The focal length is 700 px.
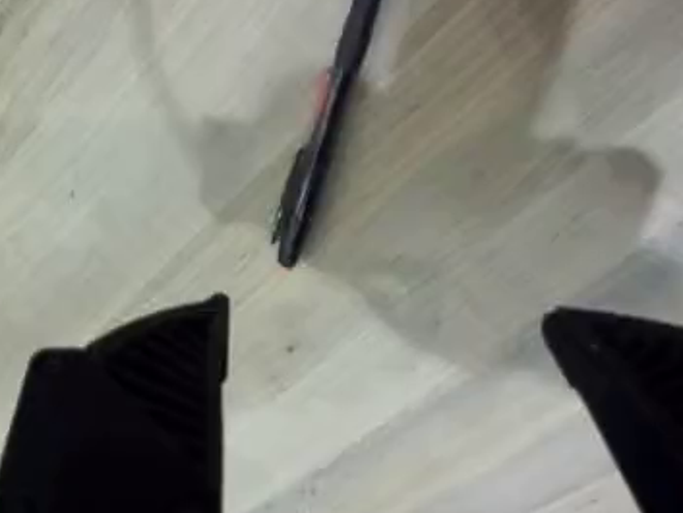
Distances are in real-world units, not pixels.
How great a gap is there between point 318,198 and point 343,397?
4.22 inches

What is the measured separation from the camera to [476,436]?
36.7cm

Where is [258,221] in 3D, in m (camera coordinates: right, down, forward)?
(-0.039, -0.016, 0.329)

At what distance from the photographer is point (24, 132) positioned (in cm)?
32.0

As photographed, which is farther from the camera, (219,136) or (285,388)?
(285,388)

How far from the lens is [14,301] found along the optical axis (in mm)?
356

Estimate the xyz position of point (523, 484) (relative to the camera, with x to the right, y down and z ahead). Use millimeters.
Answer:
(91, 117, 375)

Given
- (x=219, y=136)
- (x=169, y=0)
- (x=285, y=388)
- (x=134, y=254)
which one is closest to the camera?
(x=169, y=0)

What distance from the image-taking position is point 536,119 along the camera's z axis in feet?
1.000

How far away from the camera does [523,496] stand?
0.378 metres

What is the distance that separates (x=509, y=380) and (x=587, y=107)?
0.425ft

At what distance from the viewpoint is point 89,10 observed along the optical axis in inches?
11.71

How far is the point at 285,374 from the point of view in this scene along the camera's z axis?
361mm

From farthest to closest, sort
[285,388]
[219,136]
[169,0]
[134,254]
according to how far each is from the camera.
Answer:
1. [285,388]
2. [134,254]
3. [219,136]
4. [169,0]

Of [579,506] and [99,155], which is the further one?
[579,506]

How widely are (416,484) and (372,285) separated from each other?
11.8 cm

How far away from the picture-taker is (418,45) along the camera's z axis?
0.296 metres

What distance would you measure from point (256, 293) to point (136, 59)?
0.122 meters

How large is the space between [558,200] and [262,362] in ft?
0.517

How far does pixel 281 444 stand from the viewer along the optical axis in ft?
1.239

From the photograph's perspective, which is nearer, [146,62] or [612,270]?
[146,62]

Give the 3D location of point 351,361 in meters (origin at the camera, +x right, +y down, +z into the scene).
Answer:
(0.004, 0.052, 0.355)

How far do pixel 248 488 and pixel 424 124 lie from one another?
0.222 m
